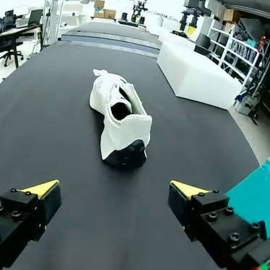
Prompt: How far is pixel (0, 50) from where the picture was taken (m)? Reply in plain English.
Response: The camera sees pixel (0, 50) at a depth of 1.656 m.

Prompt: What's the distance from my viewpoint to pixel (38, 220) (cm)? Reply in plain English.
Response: From the viewpoint of this photo, pixel (38, 220) is 6.6 cm away.

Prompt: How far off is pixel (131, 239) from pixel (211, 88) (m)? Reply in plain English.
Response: Pixel (211, 88) and pixel (131, 239) sit about 0.576 m from each other.

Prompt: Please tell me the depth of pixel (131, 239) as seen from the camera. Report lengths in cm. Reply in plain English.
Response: From the viewpoint of this photo, pixel (131, 239) is 20.2 cm away.

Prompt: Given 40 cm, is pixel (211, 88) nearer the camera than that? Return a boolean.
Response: False

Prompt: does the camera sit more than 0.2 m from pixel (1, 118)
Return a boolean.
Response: True

